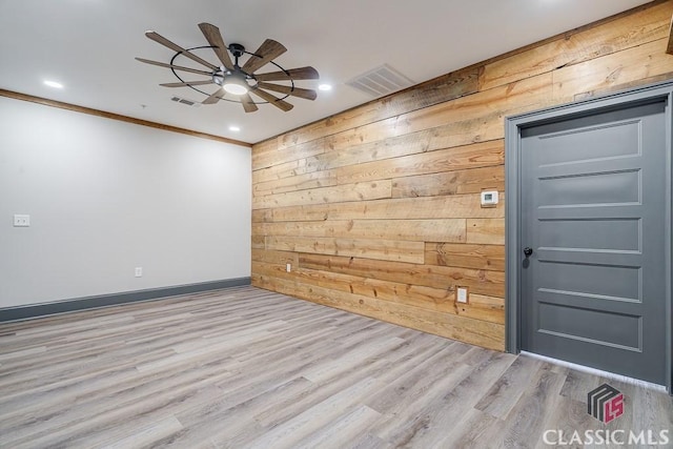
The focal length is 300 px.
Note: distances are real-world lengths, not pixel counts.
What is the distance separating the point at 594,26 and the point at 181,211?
17.6 feet

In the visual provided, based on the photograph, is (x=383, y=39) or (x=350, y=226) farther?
(x=350, y=226)

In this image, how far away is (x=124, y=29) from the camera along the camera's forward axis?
239 cm

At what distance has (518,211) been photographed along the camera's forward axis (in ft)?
8.68

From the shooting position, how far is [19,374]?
7.48 feet

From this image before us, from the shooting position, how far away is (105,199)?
4242 mm

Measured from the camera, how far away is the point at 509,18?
2.25 meters

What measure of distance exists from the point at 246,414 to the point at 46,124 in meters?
4.41

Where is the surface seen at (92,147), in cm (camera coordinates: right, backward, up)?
(-334, -413, 105)

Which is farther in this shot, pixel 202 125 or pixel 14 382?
pixel 202 125

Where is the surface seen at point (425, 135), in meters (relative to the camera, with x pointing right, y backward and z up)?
(0.95, -3.23, 0.95)

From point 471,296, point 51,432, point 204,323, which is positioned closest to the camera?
point 51,432

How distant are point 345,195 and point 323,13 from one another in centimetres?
220

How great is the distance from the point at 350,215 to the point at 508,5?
2.57 meters

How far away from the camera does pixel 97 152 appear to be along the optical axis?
417 centimetres

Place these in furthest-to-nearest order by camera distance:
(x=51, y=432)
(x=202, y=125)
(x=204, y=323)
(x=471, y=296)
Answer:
(x=202, y=125)
(x=204, y=323)
(x=471, y=296)
(x=51, y=432)

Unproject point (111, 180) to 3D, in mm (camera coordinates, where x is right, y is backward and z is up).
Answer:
(-3183, -4289, 626)

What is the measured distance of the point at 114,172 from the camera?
4305 mm

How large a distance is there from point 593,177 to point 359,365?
2.37 metres

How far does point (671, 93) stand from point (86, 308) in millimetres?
6245

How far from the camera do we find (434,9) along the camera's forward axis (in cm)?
218

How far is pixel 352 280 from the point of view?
13.0 feet

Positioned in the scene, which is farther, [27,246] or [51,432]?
[27,246]
